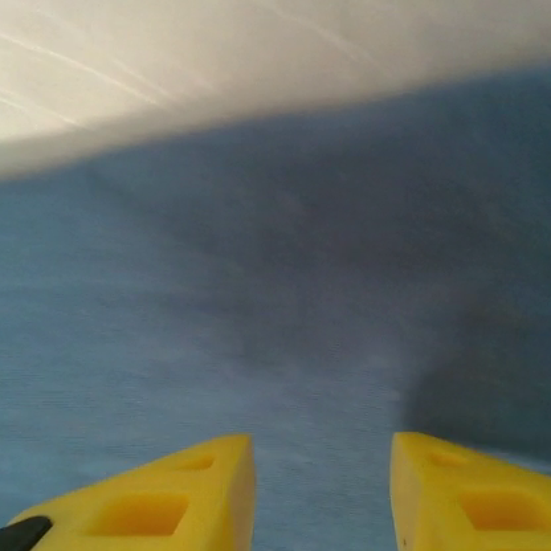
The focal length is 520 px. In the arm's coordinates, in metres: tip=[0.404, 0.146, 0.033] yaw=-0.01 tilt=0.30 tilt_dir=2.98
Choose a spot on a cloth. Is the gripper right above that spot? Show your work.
Cloth: pixel (293, 329)
Where the gripper would land: (343, 401)
Offset right in the picture ≈ -0.010 m
Offset up in the picture ≈ 0.017 m
Picture right, in the arm's axes = (cos(yaw), sin(yaw)) = (cos(-0.01), sin(-0.01)) = (1.000, -0.010)
Picture up, in the arm's axes = (-sin(yaw), cos(yaw)) = (0.010, 1.000)
Move = offset right * picture right + offset up * picture up = -0.010 * (1.000, -0.010) + 0.017 * (0.010, 1.000) = (-0.010, 0.017) m
Target = tip + move = (0.404, 0.146) + (-0.010, 0.017) = (0.394, 0.163) m
Distance to move = sqrt((-0.010)^2 + 0.017^2) = 0.01972 m
Lined up (within 0.02 m)? 0.01972 < 0.02, so yes
